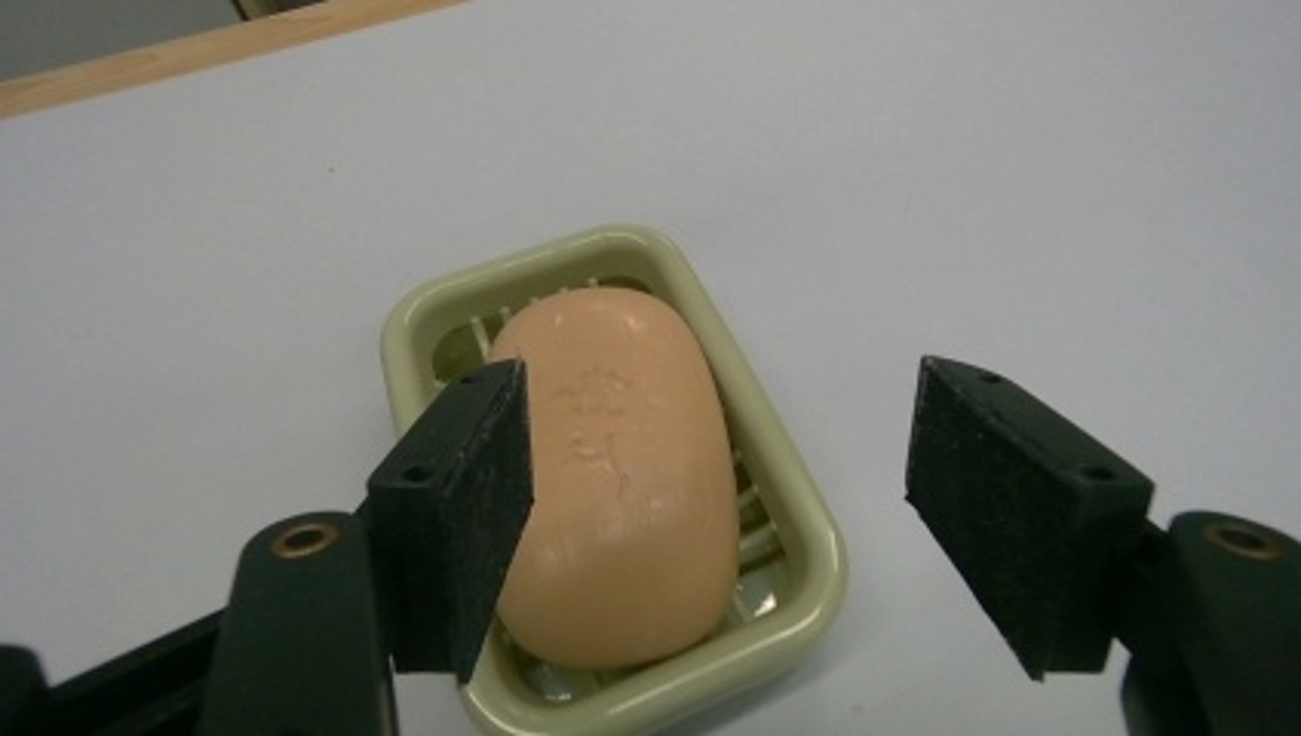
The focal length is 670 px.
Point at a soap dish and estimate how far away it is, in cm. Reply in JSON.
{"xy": [526, 697], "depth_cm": 13.0}
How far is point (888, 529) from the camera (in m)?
0.173
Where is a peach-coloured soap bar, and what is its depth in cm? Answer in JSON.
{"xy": [621, 578], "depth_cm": 13.3}
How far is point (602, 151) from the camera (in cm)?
25.0
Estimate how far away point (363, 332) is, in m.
0.210
